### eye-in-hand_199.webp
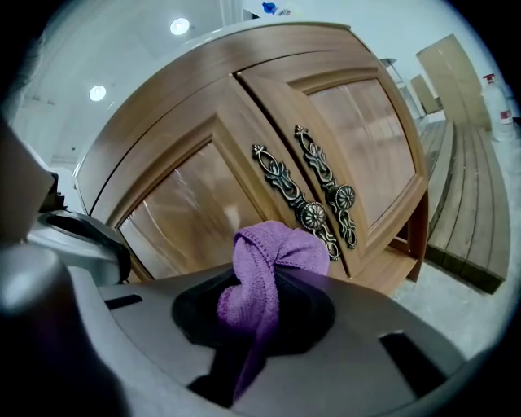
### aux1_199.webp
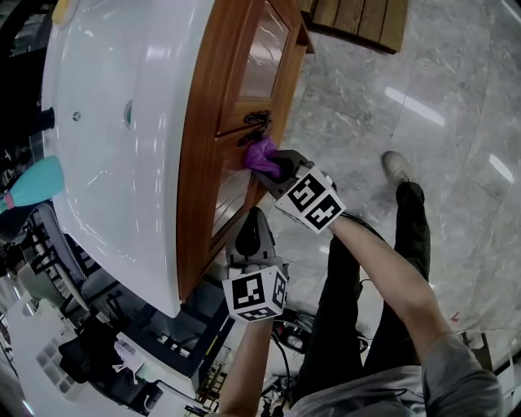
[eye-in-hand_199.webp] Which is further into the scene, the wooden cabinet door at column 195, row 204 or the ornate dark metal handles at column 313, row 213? wooden cabinet door
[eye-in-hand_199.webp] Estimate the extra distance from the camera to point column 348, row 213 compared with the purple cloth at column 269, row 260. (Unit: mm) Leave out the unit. 47
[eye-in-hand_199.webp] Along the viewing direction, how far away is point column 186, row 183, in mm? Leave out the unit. 106
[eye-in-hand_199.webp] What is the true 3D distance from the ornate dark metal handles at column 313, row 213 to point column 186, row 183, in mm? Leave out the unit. 116
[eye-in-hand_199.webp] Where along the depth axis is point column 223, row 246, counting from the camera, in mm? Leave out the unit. 119
